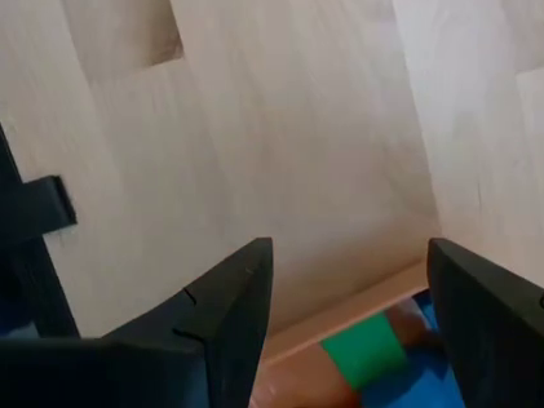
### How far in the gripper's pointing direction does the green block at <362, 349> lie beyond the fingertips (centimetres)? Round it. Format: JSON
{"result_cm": 5}

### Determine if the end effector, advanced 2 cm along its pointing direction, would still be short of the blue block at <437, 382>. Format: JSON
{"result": true}

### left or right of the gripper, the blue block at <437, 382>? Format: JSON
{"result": "right"}

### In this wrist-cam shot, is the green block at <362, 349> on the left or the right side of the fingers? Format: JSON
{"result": "right"}

